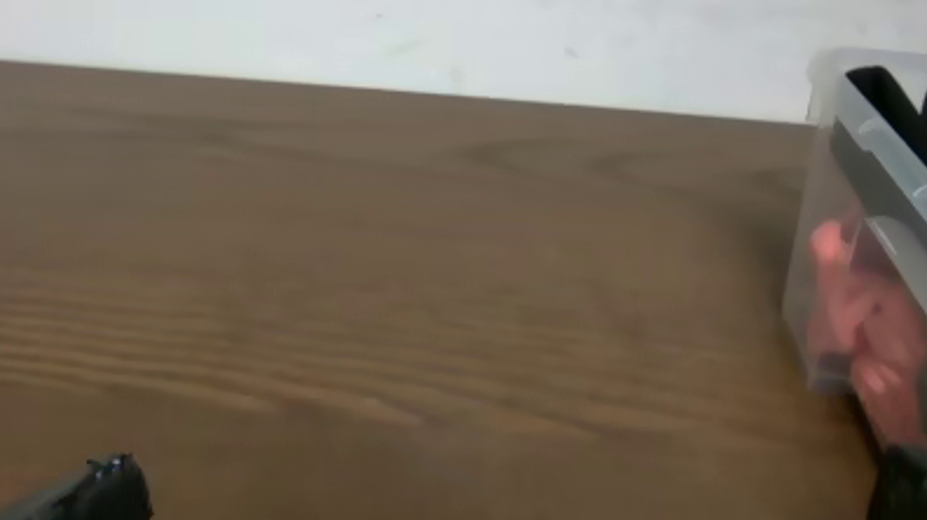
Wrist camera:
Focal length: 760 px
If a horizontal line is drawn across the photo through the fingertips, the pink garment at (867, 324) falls above it.
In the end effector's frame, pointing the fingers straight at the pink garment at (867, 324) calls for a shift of 155 millimetres right and 105 millimetres down.
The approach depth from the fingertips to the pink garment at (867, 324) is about 192 millimetres.
